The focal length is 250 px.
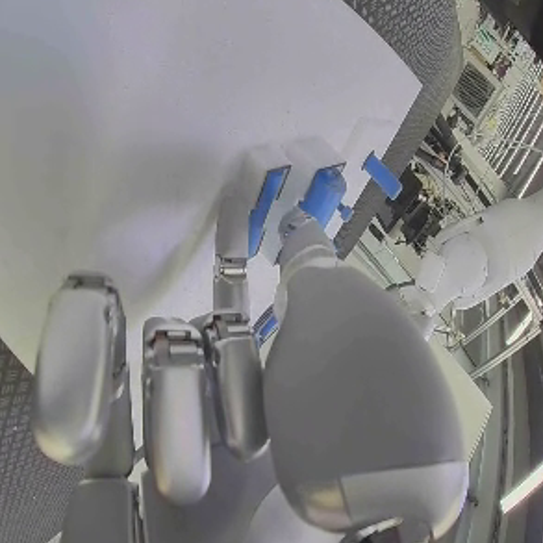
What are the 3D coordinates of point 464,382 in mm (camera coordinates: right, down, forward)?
(998, 445, 1013)

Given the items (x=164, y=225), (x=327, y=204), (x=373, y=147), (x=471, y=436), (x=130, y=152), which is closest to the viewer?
(x=130, y=152)

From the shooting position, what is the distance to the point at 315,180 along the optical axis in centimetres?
13.1

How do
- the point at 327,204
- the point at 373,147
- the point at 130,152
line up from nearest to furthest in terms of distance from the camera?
the point at 130,152, the point at 327,204, the point at 373,147

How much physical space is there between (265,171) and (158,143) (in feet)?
0.15

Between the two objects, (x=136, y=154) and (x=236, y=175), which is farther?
(x=236, y=175)

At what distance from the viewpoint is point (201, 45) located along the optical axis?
0.06 meters

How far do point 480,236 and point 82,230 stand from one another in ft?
1.56

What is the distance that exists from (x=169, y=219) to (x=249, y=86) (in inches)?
2.02

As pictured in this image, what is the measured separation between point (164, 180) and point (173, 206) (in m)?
0.01

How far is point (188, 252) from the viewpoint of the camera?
119mm

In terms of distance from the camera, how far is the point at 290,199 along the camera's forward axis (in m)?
0.13

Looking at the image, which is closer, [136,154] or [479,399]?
[136,154]

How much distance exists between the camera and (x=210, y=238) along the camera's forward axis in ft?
0.42

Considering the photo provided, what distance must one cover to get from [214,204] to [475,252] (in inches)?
15.97

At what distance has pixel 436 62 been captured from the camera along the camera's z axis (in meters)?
0.24

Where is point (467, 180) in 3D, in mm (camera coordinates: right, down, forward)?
(600, -231, 613)

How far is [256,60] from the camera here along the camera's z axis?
78 millimetres

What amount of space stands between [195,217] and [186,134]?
0.118 ft

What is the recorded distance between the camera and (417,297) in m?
0.36

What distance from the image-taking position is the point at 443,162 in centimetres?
63.4

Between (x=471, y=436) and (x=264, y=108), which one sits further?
(x=471, y=436)

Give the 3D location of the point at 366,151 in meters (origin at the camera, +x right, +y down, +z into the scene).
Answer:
(0.094, -0.098, 0.231)
